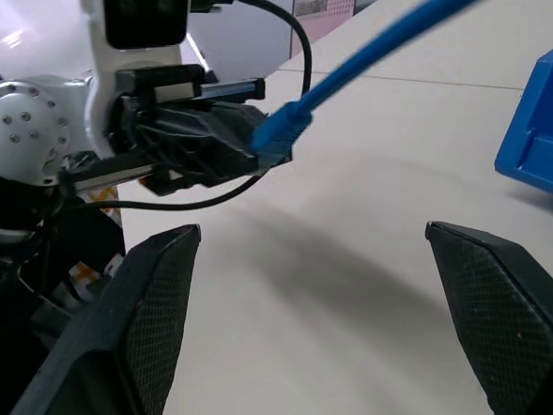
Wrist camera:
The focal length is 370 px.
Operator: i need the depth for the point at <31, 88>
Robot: 9 in
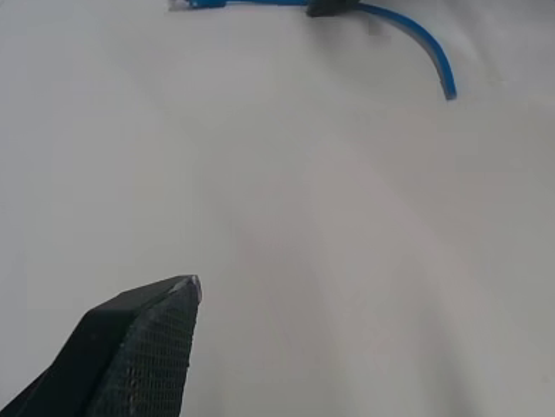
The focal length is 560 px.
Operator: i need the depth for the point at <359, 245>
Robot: 9 in
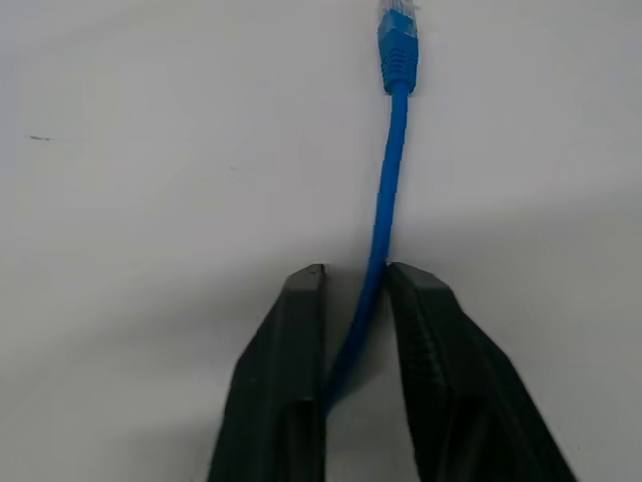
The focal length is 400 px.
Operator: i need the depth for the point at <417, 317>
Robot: 3 in
